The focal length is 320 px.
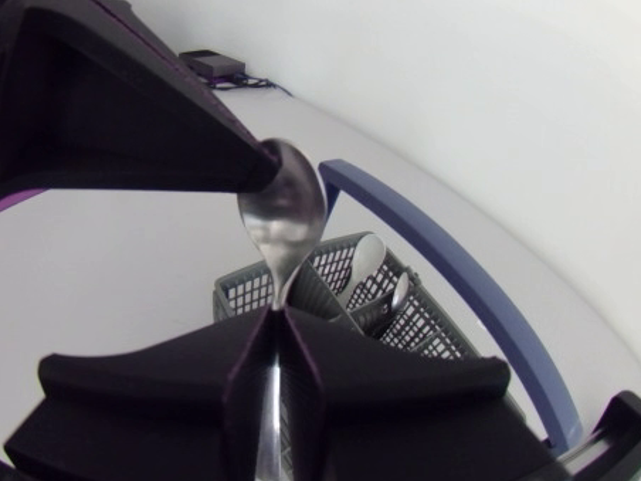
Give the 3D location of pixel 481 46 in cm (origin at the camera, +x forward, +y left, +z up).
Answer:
(47.1, -31.6, 35.5)

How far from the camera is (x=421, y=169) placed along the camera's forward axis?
0.674 metres

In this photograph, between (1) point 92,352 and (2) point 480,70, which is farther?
(2) point 480,70

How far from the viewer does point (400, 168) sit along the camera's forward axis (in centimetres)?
65.2

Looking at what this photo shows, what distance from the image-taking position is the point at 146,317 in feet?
0.987

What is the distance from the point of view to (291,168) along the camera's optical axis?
0.299 feet

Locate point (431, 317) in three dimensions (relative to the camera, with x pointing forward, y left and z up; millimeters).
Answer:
(245, -91, -62)

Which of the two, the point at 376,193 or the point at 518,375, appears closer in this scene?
the point at 518,375

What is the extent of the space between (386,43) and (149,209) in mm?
582

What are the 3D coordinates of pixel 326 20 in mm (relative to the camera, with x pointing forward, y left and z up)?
(662, -32, 538)

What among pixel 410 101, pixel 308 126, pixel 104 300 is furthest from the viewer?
pixel 308 126

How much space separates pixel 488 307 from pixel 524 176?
0.543 meters

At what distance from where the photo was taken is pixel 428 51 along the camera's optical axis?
0.548 meters

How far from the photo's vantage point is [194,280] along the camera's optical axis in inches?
13.79

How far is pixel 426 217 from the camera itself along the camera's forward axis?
0.149 metres

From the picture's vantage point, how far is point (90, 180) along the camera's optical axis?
2.65 inches

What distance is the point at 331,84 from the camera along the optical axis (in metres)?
0.749

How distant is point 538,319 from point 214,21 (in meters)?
1.270

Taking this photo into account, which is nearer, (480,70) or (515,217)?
(480,70)

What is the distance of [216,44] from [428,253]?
1185 mm

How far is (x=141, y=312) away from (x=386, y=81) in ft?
2.134

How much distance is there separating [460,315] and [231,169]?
39.9 cm

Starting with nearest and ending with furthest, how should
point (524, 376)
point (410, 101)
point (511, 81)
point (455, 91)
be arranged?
point (524, 376)
point (511, 81)
point (455, 91)
point (410, 101)
